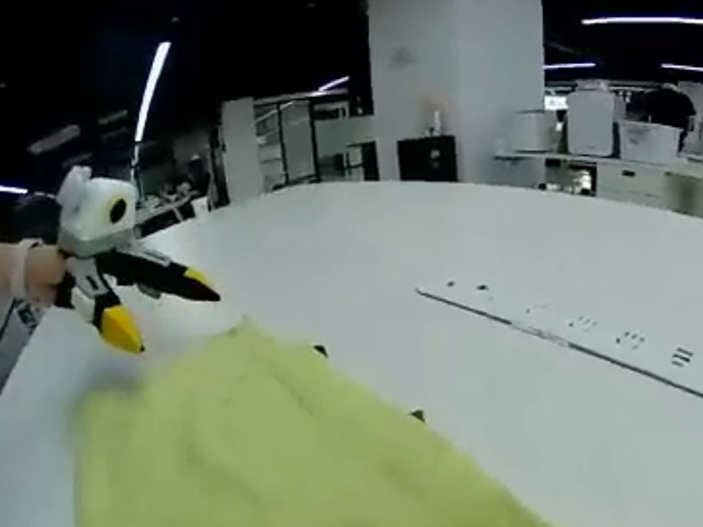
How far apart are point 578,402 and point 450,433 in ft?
0.258

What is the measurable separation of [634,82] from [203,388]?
6620 millimetres

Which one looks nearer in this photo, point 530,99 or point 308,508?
point 308,508

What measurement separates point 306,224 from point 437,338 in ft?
1.970

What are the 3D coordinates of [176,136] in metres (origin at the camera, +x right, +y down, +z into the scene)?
(-2.618, -1.914, 5.365)

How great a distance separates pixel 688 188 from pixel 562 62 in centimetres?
420.1

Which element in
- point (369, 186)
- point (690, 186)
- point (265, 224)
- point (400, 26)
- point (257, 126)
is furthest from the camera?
point (257, 126)

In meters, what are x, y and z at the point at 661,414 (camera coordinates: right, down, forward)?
(0.170, 0.079, 0.167)

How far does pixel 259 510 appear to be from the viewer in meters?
0.169

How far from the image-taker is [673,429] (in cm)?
15.3

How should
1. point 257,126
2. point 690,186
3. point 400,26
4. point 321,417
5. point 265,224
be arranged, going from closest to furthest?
point 321,417 → point 265,224 → point 690,186 → point 400,26 → point 257,126

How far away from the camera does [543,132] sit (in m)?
2.197

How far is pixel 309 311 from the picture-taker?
1.317 feet

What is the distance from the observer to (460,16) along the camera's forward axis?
2.338 metres

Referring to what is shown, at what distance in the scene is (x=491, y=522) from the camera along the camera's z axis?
0.131m

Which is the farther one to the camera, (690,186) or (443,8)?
(443,8)

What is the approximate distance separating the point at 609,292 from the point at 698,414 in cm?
18.4

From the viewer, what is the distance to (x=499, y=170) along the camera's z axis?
2708mm

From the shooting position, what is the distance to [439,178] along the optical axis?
2.640 metres

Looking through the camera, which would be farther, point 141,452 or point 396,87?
point 396,87

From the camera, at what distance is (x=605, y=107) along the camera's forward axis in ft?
5.851

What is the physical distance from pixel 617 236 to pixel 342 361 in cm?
44.5

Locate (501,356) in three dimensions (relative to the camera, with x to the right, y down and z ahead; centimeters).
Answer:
(10.2, 6.3, 26.0)
